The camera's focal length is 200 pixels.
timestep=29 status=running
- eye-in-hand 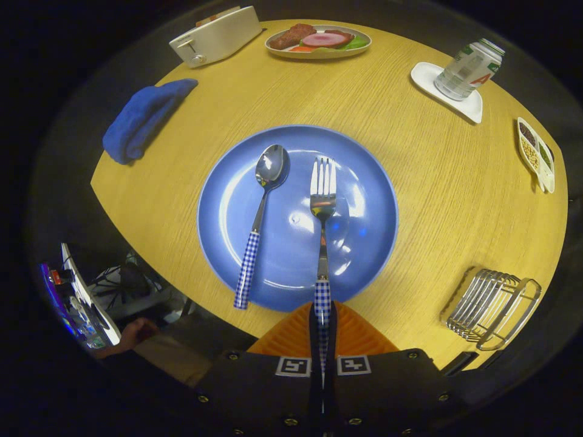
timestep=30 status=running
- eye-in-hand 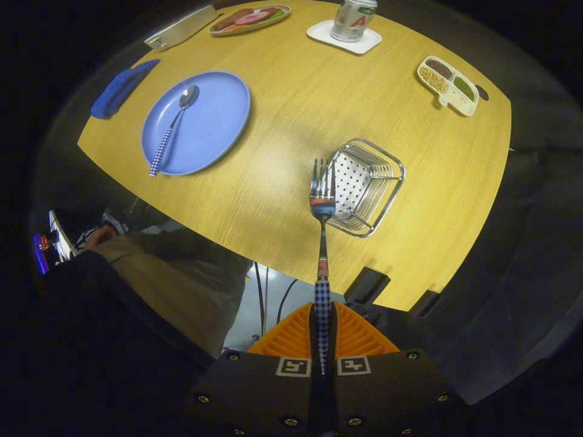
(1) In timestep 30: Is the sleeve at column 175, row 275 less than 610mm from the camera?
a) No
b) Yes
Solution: b
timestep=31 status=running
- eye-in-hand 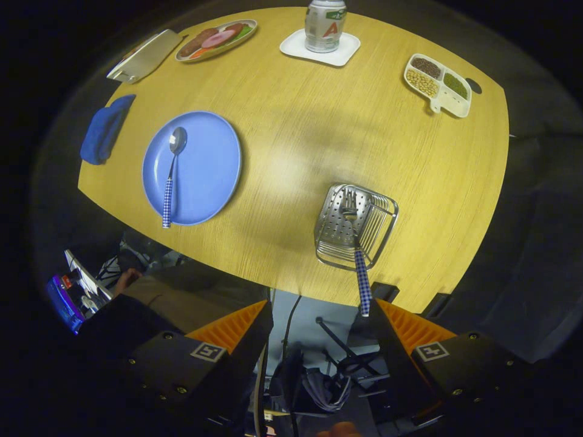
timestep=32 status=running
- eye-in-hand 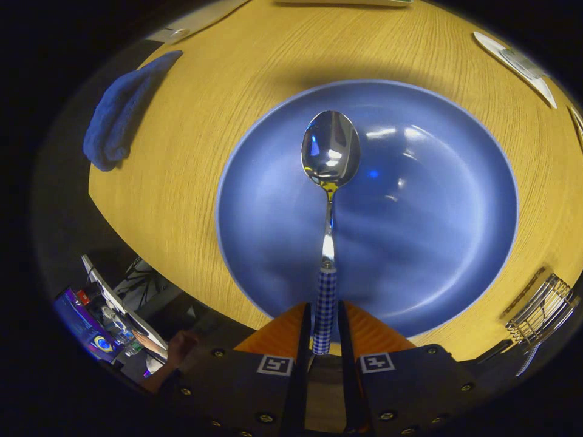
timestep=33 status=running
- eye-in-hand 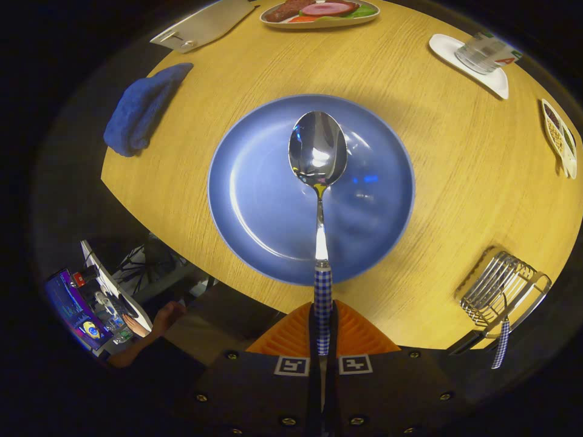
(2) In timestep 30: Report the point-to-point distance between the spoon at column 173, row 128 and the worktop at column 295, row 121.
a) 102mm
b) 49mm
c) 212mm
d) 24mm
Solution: c
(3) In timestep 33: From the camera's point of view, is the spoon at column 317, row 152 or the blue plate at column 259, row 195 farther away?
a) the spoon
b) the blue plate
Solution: b
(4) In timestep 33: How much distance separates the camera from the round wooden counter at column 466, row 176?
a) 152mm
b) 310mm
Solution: a
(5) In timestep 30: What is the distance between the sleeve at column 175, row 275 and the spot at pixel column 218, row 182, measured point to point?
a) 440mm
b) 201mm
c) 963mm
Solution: b
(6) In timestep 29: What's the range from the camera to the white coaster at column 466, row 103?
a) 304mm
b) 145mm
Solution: b
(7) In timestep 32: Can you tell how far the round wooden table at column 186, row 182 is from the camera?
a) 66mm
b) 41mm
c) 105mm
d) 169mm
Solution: d
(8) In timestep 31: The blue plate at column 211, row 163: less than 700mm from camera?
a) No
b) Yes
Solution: b
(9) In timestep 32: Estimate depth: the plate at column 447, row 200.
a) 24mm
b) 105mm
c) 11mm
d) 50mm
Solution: b
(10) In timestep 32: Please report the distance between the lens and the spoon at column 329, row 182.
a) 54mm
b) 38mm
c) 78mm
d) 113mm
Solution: d
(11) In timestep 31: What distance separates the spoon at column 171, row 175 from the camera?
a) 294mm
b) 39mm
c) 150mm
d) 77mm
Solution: a
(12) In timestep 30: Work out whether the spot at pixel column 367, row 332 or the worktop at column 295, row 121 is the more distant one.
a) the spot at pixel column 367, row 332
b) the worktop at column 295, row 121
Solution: b
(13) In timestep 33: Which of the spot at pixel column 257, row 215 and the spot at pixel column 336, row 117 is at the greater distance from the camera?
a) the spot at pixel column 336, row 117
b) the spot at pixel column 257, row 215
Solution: b
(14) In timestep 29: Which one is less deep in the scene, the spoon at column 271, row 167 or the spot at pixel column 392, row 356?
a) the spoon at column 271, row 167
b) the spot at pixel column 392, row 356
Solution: b
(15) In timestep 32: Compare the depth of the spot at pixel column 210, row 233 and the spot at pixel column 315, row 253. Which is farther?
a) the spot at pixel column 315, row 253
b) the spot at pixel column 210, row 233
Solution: b
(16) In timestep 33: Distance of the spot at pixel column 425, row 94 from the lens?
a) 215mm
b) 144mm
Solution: b
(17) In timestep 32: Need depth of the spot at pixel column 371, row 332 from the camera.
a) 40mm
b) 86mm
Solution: b
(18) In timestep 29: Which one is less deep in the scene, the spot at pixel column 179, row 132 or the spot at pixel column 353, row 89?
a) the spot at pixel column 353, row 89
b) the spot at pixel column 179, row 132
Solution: a
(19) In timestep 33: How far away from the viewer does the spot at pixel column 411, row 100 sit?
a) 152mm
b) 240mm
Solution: a
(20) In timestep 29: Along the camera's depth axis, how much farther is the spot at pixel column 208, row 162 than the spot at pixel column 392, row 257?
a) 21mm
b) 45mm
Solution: b
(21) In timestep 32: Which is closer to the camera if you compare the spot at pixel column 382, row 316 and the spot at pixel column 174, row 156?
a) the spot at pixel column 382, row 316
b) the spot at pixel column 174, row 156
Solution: a
